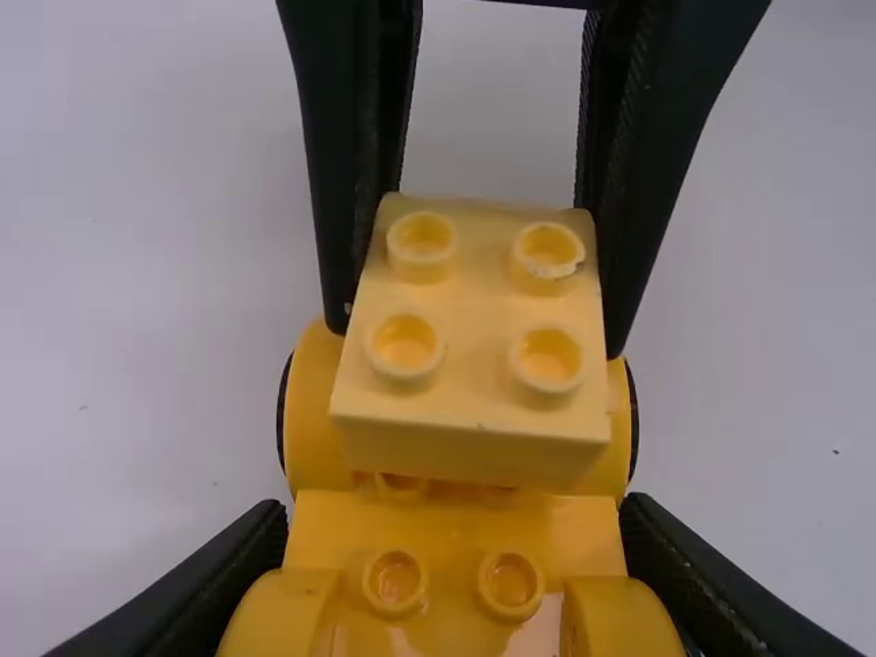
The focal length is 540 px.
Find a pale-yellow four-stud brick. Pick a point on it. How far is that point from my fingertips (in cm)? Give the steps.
Where the fingertips would meet: at (452, 527), depth ≈ 9.5 cm
Pale-yellow four-stud brick: at (472, 303), depth ≈ 7.3 cm
Ahead = object depth − fingertip depth = 7.3 − 9.5 = -2.2 cm
Right of the fingertips ≈ 0.3 cm
Down from the fingertips ≈ -3.9 cm
Total distance = √(ahead² + right² + down²) = √((-2.2)² + 0.3² + (-3.9)²) = 4.5 cm
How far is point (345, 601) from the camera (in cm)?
7.4
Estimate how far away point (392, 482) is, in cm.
8.3
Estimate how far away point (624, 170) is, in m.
0.068
